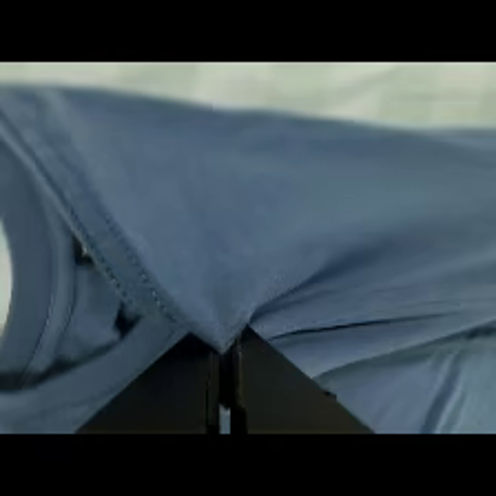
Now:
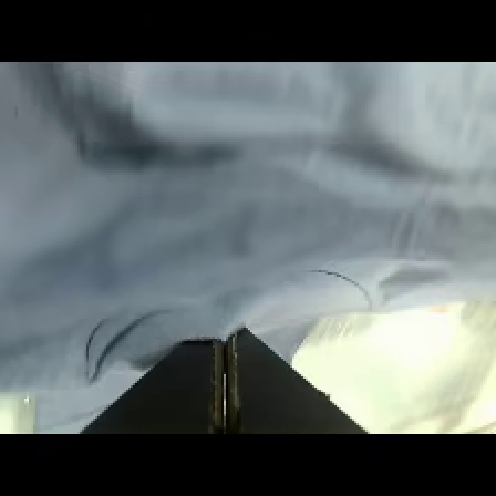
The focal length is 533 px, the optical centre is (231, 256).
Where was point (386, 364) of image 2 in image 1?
out of view
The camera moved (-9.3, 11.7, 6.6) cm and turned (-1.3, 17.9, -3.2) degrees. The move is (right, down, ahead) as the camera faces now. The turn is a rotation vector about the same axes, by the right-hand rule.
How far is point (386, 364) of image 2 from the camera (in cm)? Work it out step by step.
Same point in image 1: out of view, so can't triangulate
Depth ≈ 45.5 cm
